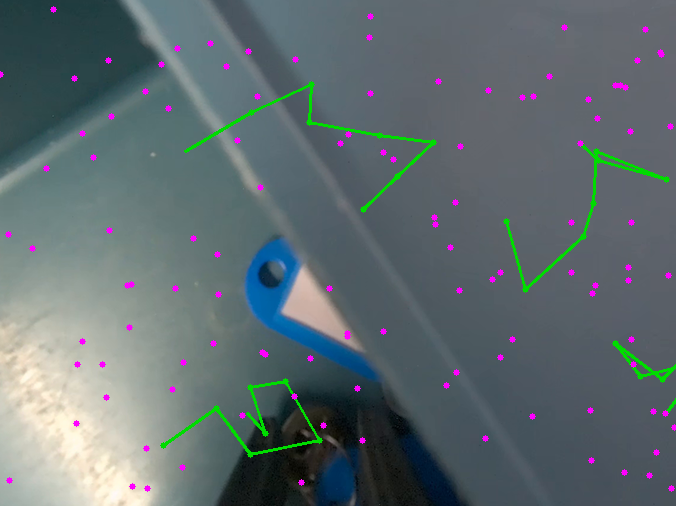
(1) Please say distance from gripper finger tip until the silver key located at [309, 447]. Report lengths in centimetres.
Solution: 0.2 cm
